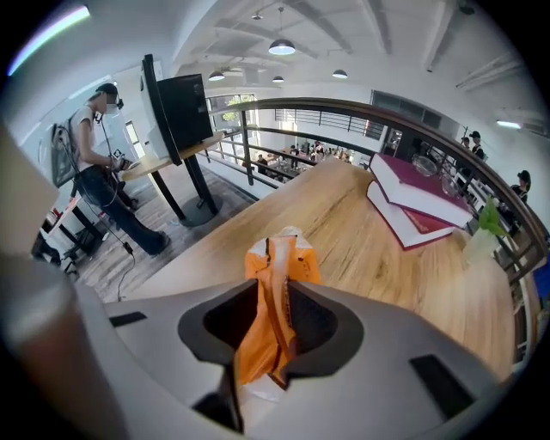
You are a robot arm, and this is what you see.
farther target (the monitor located at 185,113, the point at 240,242)	monitor located at 185,113
farther target (the point at 393,201, the point at 229,211)	point at 229,211
farther target (the point at 214,138, the point at 316,180)	point at 214,138
farther target (the point at 282,172, the point at 391,199)	point at 282,172
real distance the monitor located at 185,113 to the point at 316,180 (centimeters)	93.2
